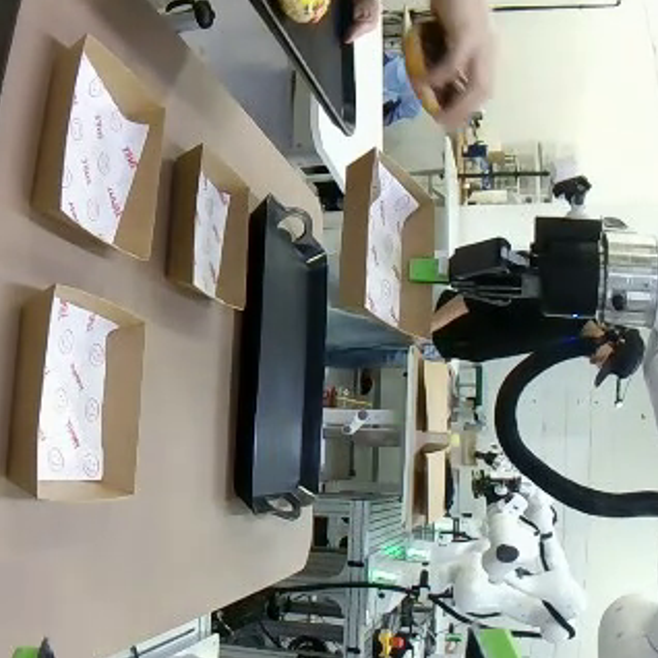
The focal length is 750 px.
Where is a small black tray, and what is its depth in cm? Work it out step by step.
Pixel: (286, 274)
Opposite edges: (275, 511), (287, 209)
Apparent size = √((287 - 275)² + (511 - 209)²) = 302 px
Real size ≈ 40.7 cm
Depth = focal length × real size / apparent size = 750 × 40.7 / 302 = 101.1 cm
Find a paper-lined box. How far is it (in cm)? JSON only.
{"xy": [79, 344], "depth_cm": 55.8}
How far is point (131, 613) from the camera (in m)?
0.637
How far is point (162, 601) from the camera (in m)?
0.691
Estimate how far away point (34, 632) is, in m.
0.504
